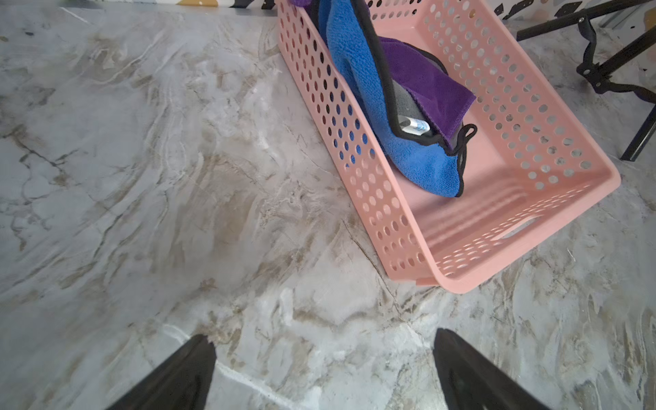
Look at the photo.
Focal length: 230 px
Q: camera to pixel (95, 304) distance pls
A: around 17.5 cm
Q: What's the camera's distance to pixel (201, 299)?
A: around 19.1 cm
Q: Please report the distance between the lens and pixel (336, 118).
A: around 21.6 cm
Q: Is distance camera to pixel (372, 201) smaller than 11 cm? True or false?
A: false
Q: How much distance lies between pixel (124, 323) and pixel (586, 347), point to point?
A: around 45.8 cm
